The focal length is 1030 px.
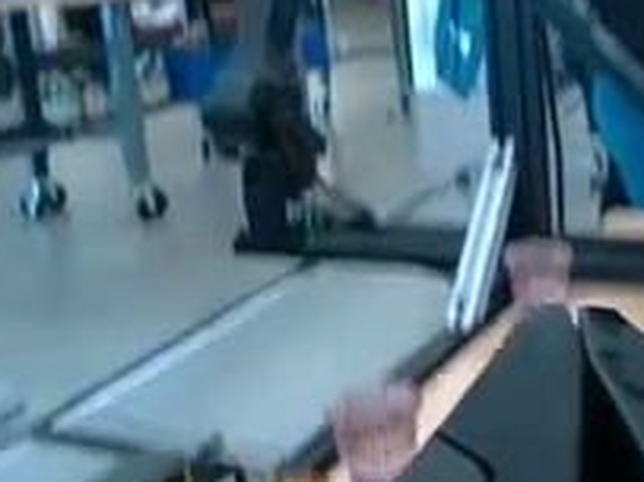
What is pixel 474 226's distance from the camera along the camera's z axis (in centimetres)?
76.3

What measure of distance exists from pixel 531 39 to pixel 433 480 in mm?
723

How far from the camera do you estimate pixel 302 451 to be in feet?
1.894

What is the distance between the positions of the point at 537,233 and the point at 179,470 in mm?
415

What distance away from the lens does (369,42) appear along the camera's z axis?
5.217 metres

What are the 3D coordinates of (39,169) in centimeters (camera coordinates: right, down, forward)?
(-122.1, -32.5, 481.1)

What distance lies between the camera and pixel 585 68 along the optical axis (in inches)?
29.62

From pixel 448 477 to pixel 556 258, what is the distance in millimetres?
503

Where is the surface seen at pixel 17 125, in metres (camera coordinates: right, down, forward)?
(-1.280, -0.506, 4.669)

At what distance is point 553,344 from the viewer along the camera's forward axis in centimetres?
9.3

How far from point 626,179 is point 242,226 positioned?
351 mm

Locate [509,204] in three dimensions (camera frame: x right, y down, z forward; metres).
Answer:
(0.142, -0.028, 0.768)

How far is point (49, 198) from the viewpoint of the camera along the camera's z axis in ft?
15.685

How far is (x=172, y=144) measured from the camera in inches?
199.18

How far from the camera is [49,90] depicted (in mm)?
4407

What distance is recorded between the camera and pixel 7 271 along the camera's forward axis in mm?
3997
